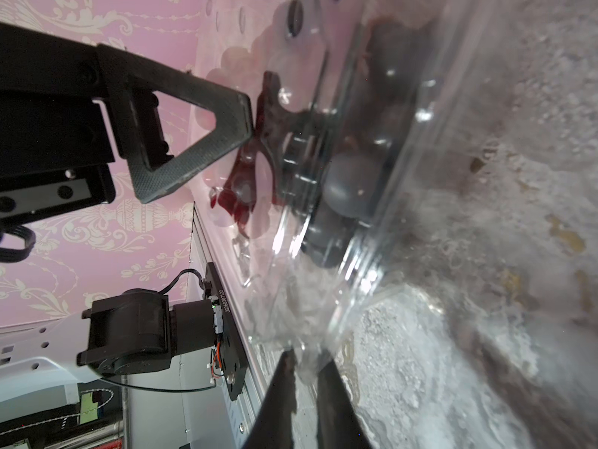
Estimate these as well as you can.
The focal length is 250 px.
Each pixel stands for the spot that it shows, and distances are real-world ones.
pixel (356, 364) ↔ pixel (536, 107) distance: 5.4 inches
pixel (429, 371) vs pixel (536, 107) closest: pixel (536, 107)
depth to pixel (264, 426): 2.5 inches
closer: pixel (356, 364) or pixel (59, 130): pixel (59, 130)
camera depth of pixel (537, 32): 3.1 inches
Euclidean distance pixel (264, 426) to pixel (537, 32): 5.3 inches
